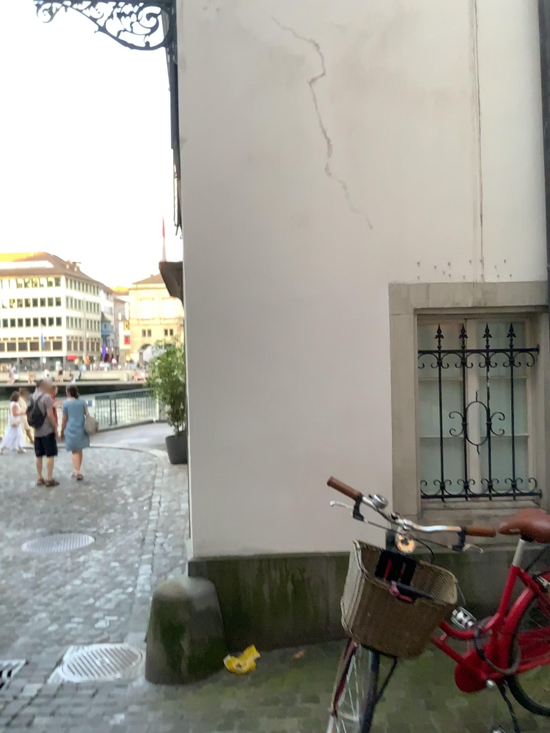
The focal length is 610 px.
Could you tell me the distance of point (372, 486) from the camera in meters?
3.64

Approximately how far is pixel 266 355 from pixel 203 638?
63.4 inches

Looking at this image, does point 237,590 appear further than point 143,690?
Yes

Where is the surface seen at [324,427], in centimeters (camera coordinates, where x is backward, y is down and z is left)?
(-363, 40, -30)

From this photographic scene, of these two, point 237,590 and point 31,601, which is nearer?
point 237,590

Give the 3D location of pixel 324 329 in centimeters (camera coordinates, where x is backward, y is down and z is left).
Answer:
(-362, -17, -29)

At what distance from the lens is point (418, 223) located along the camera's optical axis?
12.0ft

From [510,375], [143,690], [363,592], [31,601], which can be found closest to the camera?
[363,592]

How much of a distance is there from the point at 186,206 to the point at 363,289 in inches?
45.9

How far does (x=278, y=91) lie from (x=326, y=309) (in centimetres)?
131

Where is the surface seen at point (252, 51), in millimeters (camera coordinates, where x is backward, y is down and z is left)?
(-3605, -1805, 128)

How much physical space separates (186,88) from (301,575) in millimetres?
2944

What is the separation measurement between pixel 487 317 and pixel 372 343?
0.82 meters

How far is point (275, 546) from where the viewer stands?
3.63m

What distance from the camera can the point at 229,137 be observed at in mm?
3604

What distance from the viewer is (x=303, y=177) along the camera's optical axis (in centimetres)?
362

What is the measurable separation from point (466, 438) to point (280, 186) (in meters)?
1.95

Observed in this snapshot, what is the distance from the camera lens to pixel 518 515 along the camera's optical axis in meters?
2.34

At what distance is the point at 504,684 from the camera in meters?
2.54

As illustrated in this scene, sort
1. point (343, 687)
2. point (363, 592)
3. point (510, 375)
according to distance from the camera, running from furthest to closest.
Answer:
point (510, 375)
point (343, 687)
point (363, 592)

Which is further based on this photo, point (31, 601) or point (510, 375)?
point (31, 601)

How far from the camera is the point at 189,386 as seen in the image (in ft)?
11.9

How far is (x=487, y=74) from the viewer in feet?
12.0
